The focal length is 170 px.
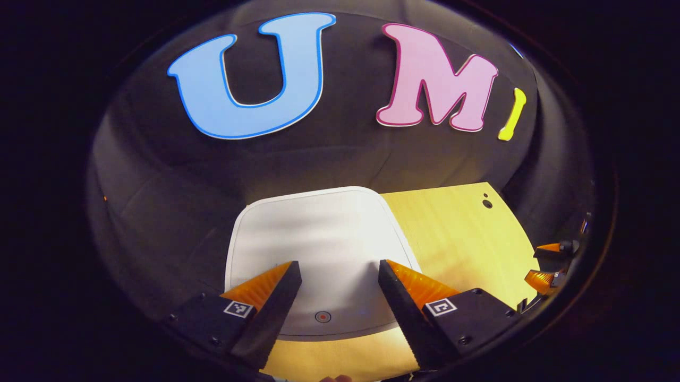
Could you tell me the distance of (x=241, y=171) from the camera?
1.297 feet

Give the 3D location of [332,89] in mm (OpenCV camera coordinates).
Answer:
(-13, -224, 263)

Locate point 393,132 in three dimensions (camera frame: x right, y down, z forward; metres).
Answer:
(0.129, -0.170, 0.368)

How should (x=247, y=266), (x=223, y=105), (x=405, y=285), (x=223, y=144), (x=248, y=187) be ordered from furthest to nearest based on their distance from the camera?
(x=248, y=187)
(x=223, y=144)
(x=223, y=105)
(x=247, y=266)
(x=405, y=285)

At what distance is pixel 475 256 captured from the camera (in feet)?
1.315

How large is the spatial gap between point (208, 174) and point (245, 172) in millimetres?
119

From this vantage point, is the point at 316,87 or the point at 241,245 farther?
the point at 316,87

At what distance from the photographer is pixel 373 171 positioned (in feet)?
1.594

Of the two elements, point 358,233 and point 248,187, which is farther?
point 248,187

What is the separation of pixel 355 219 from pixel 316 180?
291 millimetres

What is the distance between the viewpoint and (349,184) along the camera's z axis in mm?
531

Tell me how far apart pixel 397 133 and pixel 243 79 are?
36.5 cm

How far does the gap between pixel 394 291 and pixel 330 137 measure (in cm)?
35.1

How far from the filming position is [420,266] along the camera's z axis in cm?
41.9

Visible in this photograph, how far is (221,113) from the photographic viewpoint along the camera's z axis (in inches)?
9.48

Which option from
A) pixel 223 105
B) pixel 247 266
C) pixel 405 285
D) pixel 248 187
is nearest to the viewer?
pixel 405 285

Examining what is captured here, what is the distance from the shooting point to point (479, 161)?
497mm

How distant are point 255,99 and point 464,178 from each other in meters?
0.790

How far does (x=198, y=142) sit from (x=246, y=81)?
0.205 m

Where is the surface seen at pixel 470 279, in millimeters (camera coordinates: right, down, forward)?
(411, 303, 346)

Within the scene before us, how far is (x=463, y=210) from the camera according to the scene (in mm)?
546

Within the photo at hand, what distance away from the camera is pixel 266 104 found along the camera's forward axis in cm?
25.9

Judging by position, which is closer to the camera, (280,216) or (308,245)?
(308,245)
